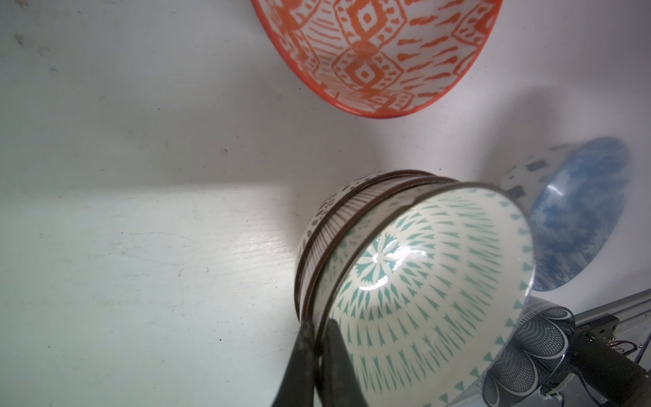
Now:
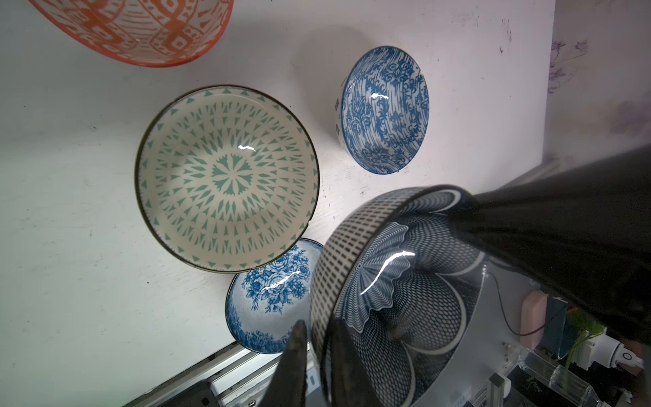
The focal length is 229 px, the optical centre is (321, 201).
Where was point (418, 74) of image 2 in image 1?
[624, 178]
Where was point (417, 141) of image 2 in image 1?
[584, 256]
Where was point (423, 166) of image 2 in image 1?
hidden
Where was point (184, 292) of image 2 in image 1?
[254, 357]
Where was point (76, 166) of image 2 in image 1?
[191, 192]
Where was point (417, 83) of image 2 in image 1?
[614, 186]
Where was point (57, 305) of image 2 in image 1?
[117, 347]
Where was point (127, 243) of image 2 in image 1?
[215, 292]
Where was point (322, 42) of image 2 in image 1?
[501, 101]
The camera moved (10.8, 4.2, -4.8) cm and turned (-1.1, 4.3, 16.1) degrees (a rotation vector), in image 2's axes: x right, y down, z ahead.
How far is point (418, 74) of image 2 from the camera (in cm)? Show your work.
Same point in image 1: (624, 178)
Lens distortion: small, but non-square pixels can throw off triangulation
Depth by eye ≈ 24.4 cm
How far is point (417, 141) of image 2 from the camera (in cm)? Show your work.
Same point in image 1: (584, 256)
Lens distortion: small
With the camera's turn undone = (584, 256) rotated by (1.1, -4.3, -16.1) degrees = (551, 181)
Disparity in x = 551 - 417 = 134 px
Pixels from centre = 551 - 321 = 230 px
Depth = (focal length × move right - pixels from centre × move ahead) / disparity = (229 × 10.8 - 230 × (-4.8)) / 134 = (2473.2 - (-1104)) / 134 = 3577.2 / 134 = 26.7 cm
